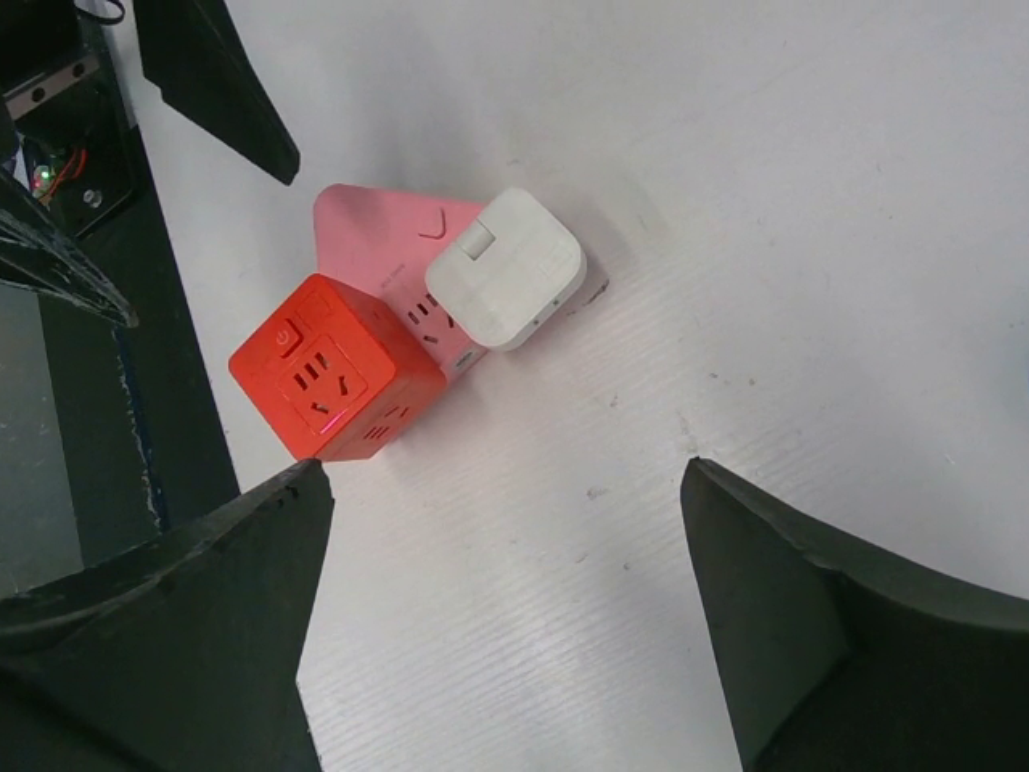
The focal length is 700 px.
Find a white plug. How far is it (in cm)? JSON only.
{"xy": [510, 269], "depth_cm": 31.0}
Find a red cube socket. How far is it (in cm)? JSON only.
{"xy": [340, 378], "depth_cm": 28.3}
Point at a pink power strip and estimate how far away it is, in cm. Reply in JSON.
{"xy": [383, 229], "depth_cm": 34.0}
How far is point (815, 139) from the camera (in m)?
0.317
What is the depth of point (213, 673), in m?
0.092
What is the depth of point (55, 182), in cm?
51.8
